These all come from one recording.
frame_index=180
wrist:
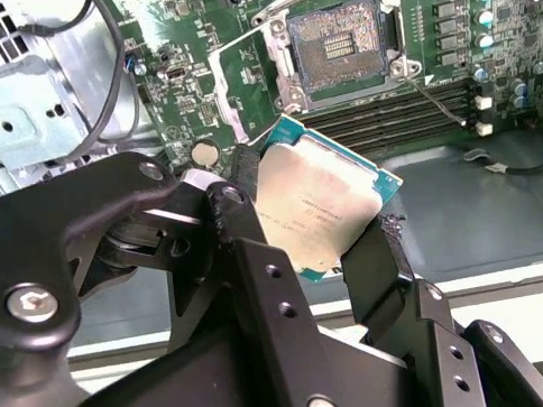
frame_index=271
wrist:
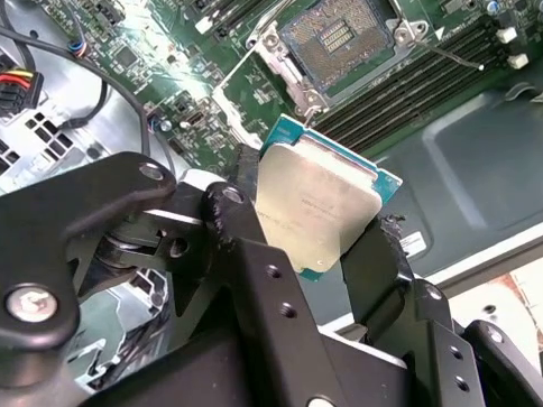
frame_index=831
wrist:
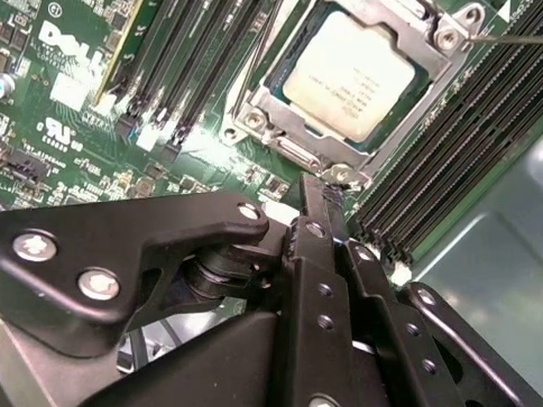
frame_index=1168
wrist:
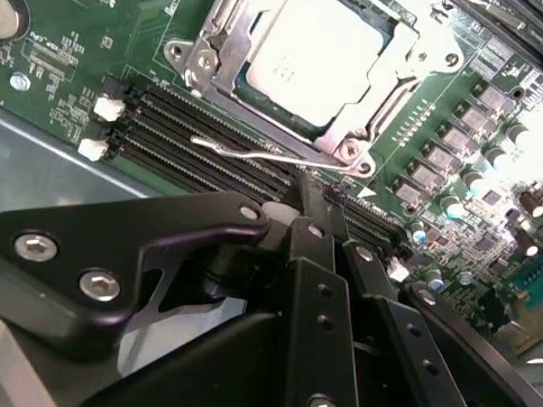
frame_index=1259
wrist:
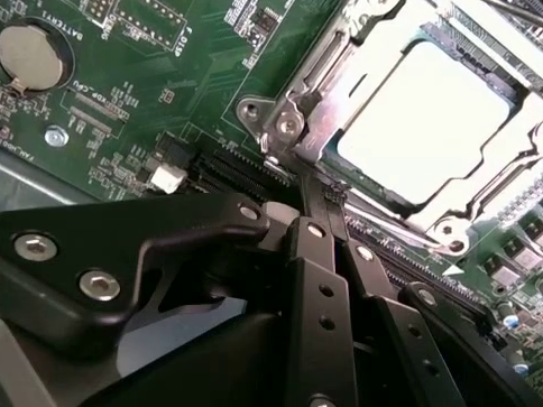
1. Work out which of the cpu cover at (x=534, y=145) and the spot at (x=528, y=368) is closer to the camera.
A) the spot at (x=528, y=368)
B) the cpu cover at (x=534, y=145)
B
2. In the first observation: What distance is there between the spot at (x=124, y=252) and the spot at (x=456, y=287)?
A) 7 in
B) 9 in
A
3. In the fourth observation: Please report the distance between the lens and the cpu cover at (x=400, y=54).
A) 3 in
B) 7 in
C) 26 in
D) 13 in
B
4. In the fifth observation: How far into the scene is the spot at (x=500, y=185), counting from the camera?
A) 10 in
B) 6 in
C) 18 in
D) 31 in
B
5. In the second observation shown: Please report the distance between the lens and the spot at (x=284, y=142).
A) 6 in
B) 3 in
A
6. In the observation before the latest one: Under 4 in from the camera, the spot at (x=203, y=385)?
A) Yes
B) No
A
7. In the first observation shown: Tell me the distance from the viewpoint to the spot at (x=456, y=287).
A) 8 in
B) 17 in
A
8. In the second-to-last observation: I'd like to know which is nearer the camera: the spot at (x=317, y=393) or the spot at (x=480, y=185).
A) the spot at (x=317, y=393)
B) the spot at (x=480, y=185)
A
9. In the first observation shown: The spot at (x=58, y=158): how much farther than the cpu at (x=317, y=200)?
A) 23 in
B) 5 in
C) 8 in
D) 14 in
B
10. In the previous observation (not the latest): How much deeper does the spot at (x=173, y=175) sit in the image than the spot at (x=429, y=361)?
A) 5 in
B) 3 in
A
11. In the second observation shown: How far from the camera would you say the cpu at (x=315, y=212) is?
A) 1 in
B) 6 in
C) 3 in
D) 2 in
B
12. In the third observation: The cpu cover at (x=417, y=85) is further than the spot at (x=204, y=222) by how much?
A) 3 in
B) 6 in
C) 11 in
A
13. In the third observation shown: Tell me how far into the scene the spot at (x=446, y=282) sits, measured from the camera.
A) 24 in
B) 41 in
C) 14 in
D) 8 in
D
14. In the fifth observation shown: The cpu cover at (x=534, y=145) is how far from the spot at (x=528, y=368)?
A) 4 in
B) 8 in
A
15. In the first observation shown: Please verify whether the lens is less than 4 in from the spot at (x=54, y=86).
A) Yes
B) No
B
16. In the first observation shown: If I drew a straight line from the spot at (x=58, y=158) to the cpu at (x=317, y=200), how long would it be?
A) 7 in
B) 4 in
A
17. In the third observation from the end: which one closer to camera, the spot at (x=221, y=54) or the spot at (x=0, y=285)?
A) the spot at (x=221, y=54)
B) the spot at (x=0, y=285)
B
